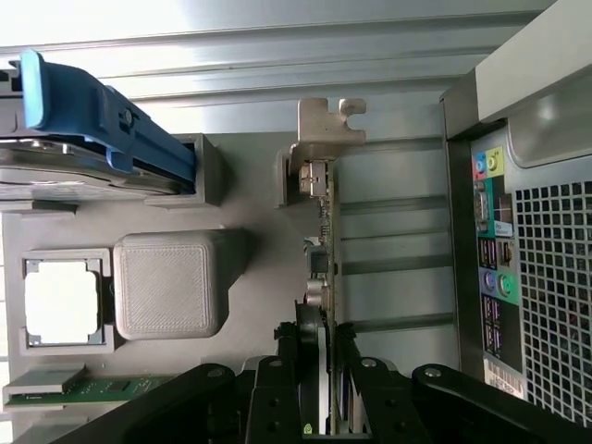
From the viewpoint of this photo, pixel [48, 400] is 21.0 cm away.
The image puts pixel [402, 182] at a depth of 24.3 cm.
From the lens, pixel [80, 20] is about 23.9 cm away.
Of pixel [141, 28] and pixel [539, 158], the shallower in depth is pixel [539, 158].
